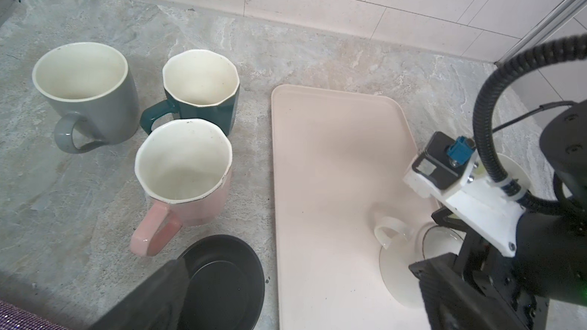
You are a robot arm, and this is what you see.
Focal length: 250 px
**Question:** Measuring each object's horizontal distance from the right edge of the image, which is closer, the grey mug at pixel [83, 80] or the teal mug at pixel [200, 76]?
**Answer:** the teal mug

**Question:** Assuming x increases rightward, does the teal mug at pixel [200, 76] have a larger x-coordinate than the image's centre pixel?
**Answer:** no

**Question:** Is the statement 'the grey mug at pixel [83, 80] is to the left of the gripper, as the camera sees it' true or false?
**Answer:** true

